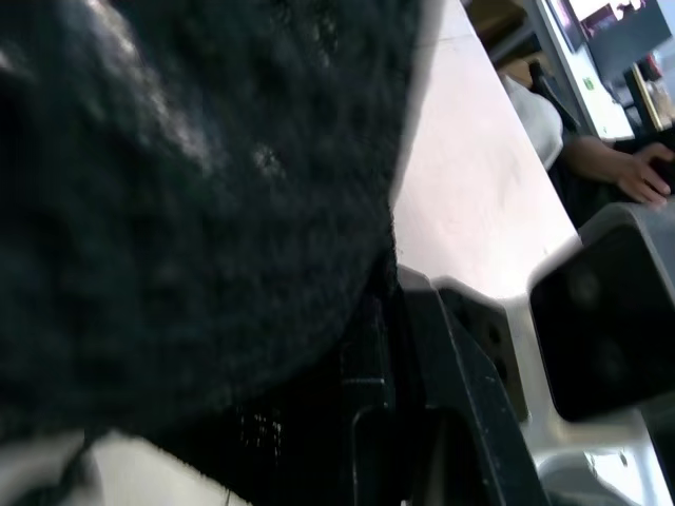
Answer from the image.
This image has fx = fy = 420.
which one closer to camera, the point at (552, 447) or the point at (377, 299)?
the point at (377, 299)
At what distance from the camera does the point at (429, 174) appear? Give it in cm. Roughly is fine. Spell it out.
thirty-five centimetres
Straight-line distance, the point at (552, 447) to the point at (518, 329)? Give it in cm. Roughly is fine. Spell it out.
four centimetres
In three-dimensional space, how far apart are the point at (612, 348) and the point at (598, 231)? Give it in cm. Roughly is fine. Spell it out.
three centimetres
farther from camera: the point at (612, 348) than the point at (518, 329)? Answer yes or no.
no
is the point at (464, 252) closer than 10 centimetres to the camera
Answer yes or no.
no
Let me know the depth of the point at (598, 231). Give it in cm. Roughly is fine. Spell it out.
ten centimetres
